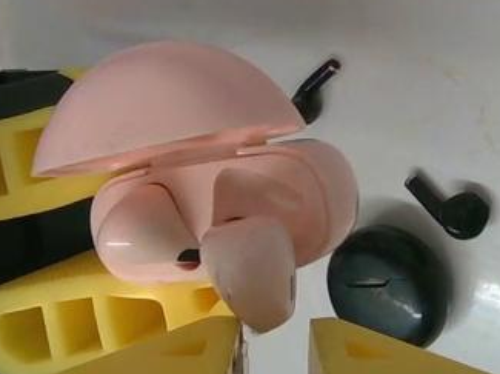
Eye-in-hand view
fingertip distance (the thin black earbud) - 0.162 m
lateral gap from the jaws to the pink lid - 0.017 m left
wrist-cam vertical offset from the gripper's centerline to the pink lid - 0.034 m up
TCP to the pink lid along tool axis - 0.014 m
